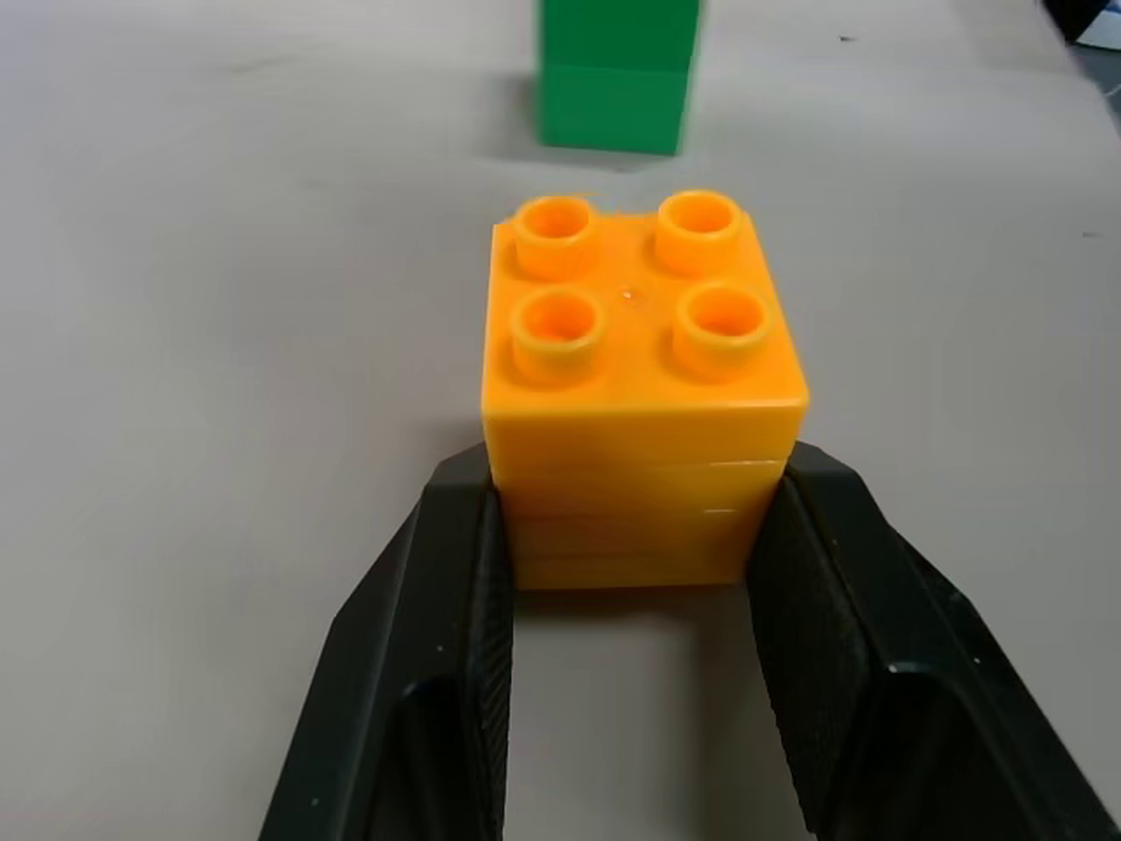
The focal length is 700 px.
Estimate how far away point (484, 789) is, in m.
0.067
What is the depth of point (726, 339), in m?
0.071
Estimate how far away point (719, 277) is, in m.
0.083
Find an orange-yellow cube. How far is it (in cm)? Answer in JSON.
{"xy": [640, 388], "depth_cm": 7.3}
